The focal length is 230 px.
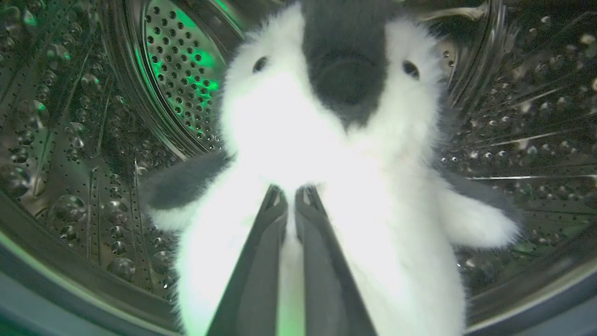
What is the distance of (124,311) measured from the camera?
134mm

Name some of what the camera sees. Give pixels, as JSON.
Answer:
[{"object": "black-and-white penguin plush toy", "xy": [327, 139]}]

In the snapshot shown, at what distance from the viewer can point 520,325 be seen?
0.12 m

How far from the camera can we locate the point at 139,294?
0.15 metres

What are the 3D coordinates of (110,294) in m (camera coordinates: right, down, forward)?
(-0.112, 0.080, 0.134)

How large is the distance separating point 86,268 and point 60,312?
0.089 ft

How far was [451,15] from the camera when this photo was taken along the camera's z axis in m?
0.32

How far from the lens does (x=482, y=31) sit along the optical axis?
0.31m

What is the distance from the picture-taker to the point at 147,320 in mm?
140

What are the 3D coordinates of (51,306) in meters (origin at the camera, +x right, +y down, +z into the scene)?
(-0.122, 0.072, 0.106)

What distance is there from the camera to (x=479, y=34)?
314mm

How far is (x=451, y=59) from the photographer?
347mm
